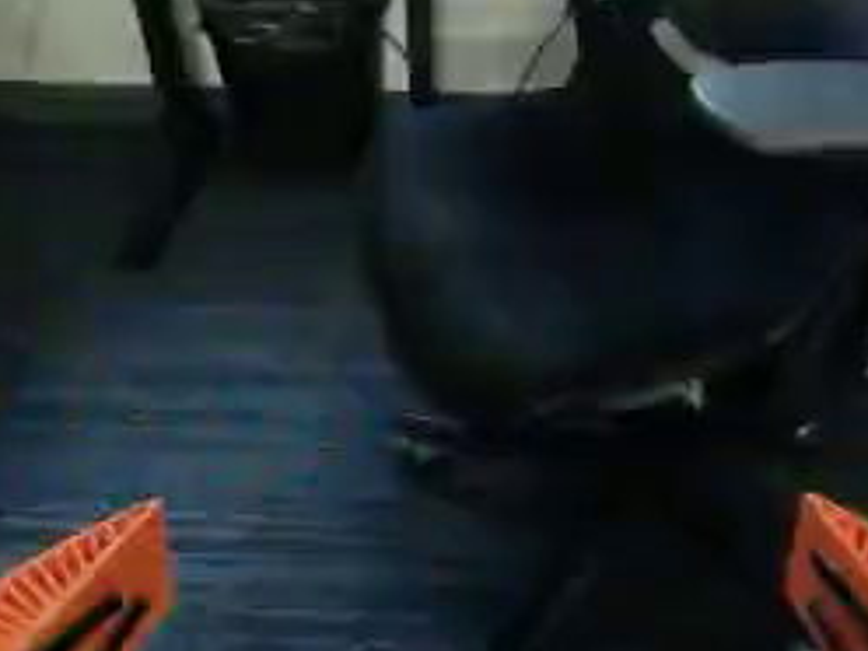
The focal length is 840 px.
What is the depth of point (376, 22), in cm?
173.1
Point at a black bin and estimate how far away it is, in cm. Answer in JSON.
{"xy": [295, 26], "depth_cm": 162.0}
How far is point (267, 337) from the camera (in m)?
1.473
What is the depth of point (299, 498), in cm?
121.5
